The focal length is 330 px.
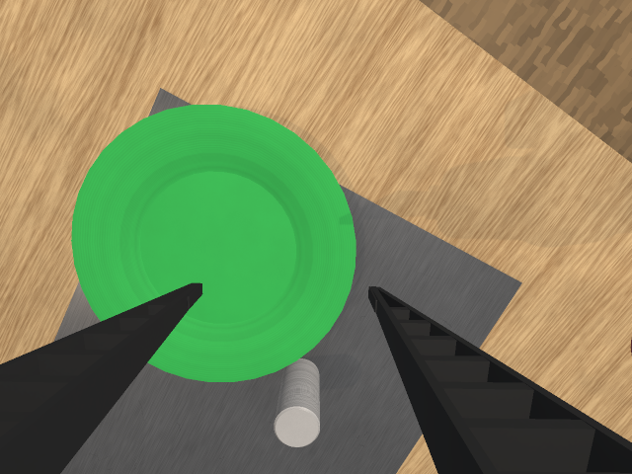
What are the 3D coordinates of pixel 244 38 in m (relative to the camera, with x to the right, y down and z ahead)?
(-0.052, -0.144, 0.237)

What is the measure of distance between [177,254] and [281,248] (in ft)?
0.27

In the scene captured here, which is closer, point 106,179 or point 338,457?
point 106,179

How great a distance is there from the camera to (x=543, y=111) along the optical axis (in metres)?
0.25

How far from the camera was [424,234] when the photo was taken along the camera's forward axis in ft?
0.85

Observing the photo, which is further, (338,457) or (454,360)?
(338,457)

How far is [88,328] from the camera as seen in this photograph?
3.50 inches

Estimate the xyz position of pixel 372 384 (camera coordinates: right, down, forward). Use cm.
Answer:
(4.9, 12.7, 28.2)

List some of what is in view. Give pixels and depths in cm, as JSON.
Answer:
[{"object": "plate", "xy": [219, 233], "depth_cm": 25.5}, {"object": "cylinder", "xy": [298, 405], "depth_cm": 21.9}]

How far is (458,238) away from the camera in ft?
0.86

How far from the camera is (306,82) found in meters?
0.24

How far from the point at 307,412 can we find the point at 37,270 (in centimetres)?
24.4

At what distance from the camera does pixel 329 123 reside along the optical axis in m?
0.25

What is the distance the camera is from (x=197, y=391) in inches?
11.15

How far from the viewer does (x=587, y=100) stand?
44.36 inches

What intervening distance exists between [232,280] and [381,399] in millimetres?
164

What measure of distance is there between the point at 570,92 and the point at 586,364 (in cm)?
121.6

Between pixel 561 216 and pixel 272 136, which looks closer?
pixel 272 136
